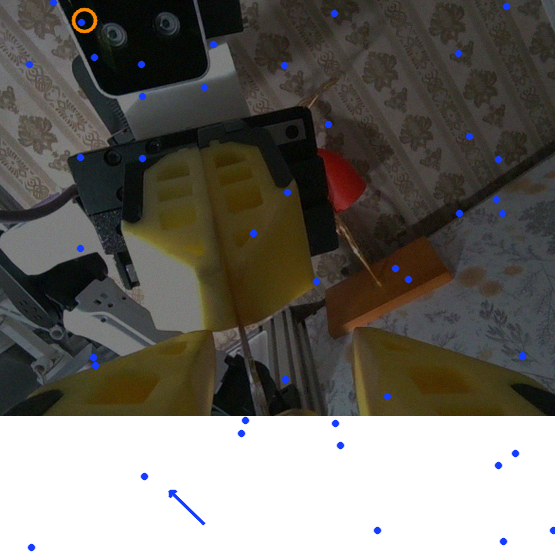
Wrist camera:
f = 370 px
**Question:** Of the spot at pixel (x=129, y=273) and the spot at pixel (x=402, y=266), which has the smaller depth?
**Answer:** the spot at pixel (x=129, y=273)

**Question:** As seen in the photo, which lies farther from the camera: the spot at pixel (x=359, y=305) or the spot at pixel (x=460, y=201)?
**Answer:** the spot at pixel (x=460, y=201)

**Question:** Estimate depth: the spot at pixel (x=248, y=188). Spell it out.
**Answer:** one hundred eight millimetres

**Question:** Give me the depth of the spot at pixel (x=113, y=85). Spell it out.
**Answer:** one hundred thirty-three millimetres

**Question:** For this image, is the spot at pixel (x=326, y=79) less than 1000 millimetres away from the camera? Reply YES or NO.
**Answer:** YES

